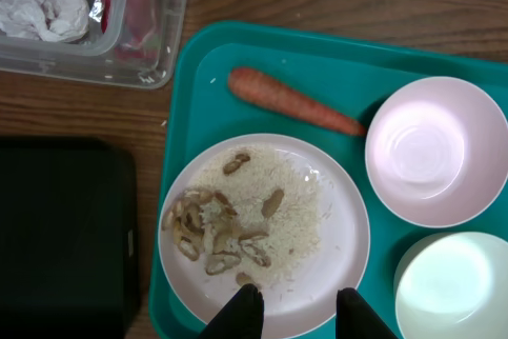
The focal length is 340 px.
Prompt: If the white tissue tows the carrot behind it, which way is the pair heading in the image, right or left?
Response: left

Prompt: Which way, left or right, should a helper shove the white tissue, as seen by the camera, so the gap between it and the gripper shrinks?
Response: right

Prompt: Measuring distance in pixels from the image's bottom edge, which of the white tissue or the carrot is closer?
Response: the carrot

Prompt: If the robot must leave behind whichever item appears nearer the top of the photo, which of the carrot or the white tissue does it take?
Response: the carrot

